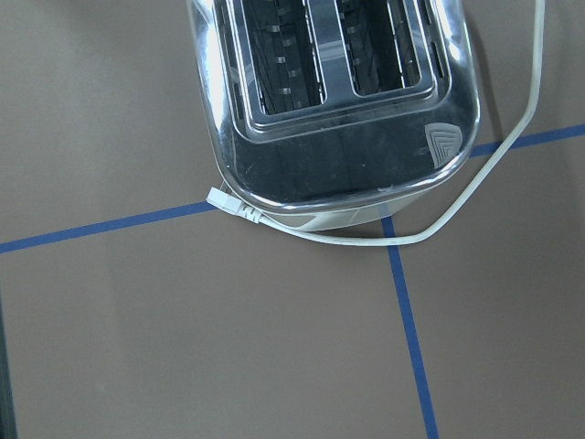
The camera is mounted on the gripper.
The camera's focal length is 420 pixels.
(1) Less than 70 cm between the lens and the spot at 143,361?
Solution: yes
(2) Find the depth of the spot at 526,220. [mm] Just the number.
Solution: 391
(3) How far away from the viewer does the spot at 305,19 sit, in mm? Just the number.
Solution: 239
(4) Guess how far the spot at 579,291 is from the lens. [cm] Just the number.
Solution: 38.2
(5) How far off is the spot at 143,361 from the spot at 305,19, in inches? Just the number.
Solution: 13.2
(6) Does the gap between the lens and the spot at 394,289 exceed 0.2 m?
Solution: yes
